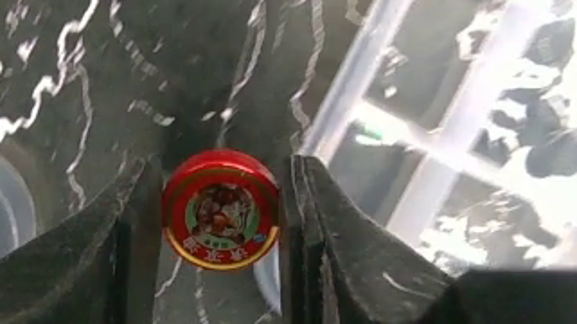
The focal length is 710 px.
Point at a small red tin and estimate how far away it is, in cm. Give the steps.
Location: (221, 200)
Opposite edges: (220, 150), (220, 269)
Size in pixels = 269 - 150 = 119 px
Real size ~ 2.5 cm
Distance = focal length * real size / size in pixels = 710 * 2.5 / 119 = 14.9 cm
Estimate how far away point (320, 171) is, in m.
0.13
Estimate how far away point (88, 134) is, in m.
0.21
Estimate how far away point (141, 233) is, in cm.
10.5
